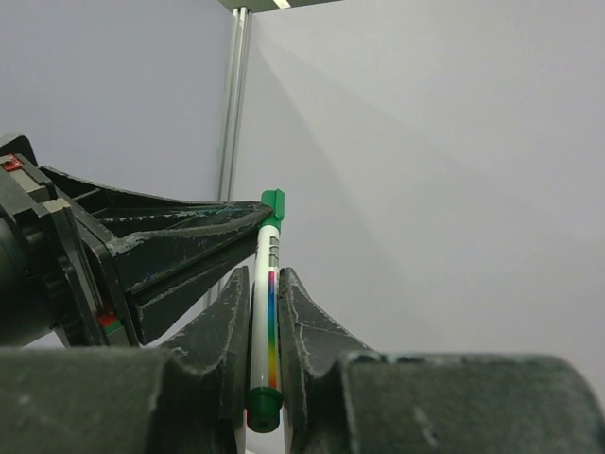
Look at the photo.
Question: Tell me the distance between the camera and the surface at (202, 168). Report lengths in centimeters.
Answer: It's roughly 88.9 centimetres from the lens.

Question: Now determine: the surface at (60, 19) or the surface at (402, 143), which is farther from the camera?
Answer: I'd go with the surface at (402, 143).

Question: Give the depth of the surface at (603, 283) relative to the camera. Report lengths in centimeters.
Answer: That's 63.5 centimetres.

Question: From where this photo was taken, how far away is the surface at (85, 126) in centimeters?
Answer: It's roughly 62.3 centimetres from the lens.

